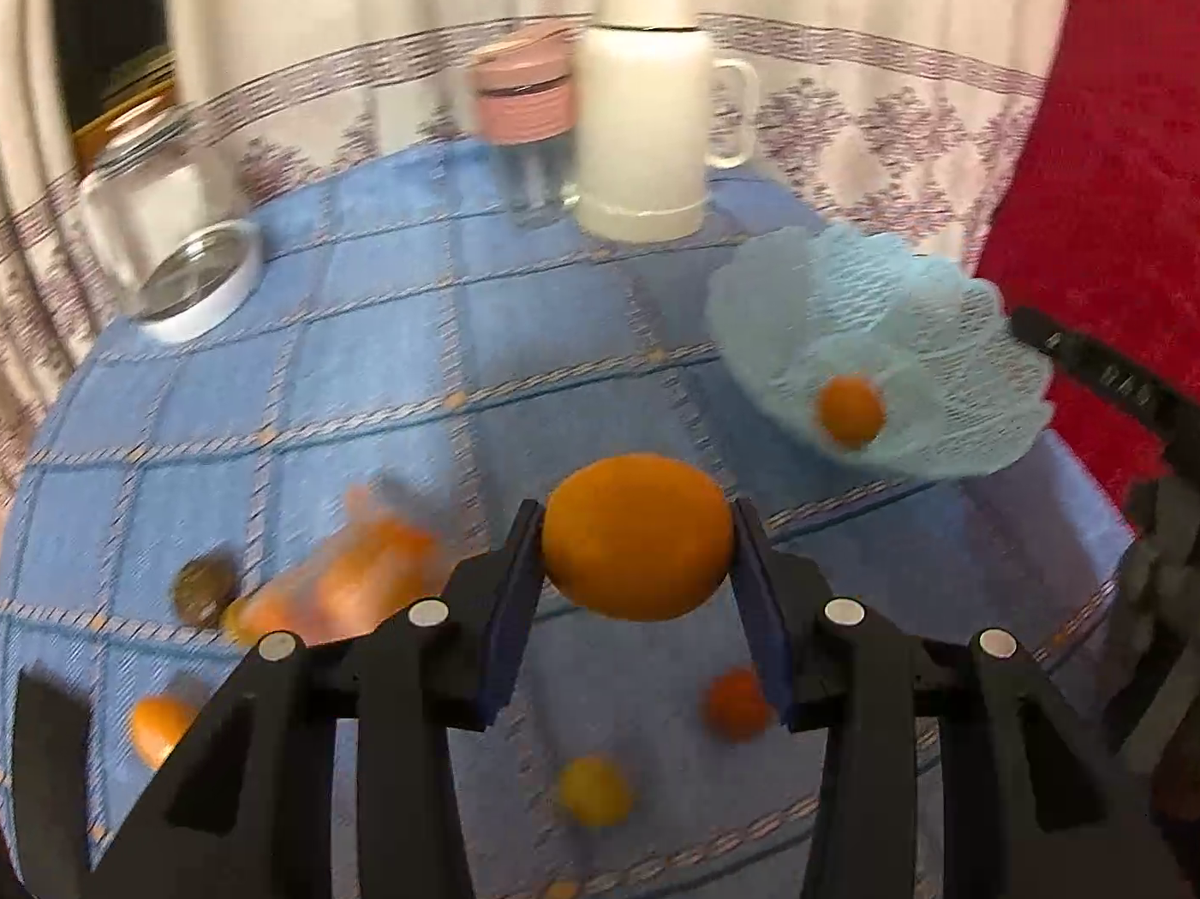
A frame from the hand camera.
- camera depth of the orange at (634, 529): 9.8 cm.
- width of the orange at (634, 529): 3.9 cm.
